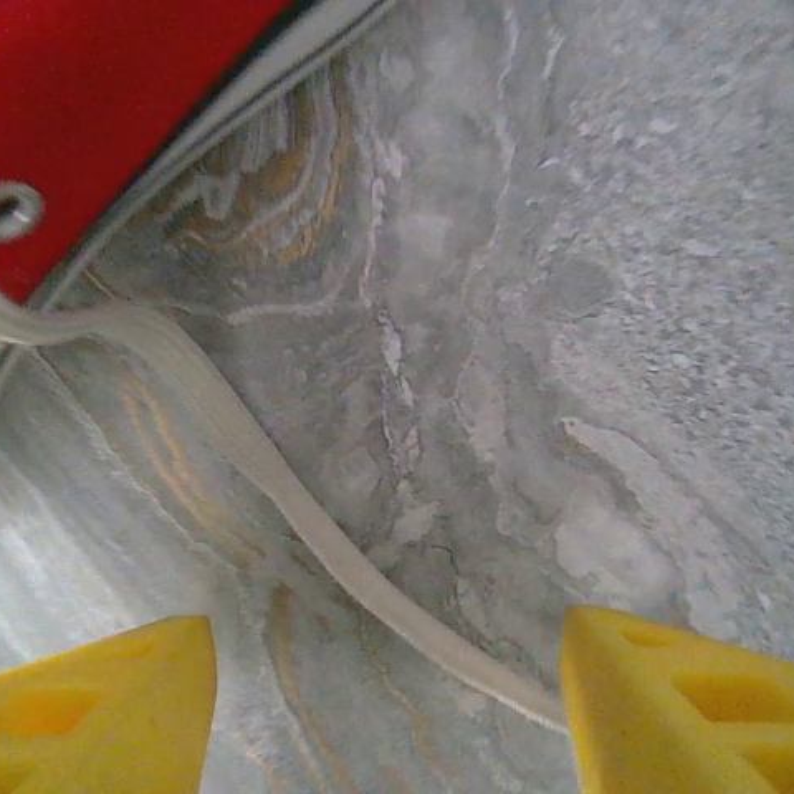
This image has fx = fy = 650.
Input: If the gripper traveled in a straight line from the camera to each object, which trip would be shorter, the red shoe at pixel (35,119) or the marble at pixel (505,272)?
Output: the red shoe
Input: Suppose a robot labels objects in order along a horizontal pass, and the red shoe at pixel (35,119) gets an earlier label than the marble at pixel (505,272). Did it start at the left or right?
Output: left
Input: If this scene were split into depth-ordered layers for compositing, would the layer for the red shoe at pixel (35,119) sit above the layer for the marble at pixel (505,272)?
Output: yes
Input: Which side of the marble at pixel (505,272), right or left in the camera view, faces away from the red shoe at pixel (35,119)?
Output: right
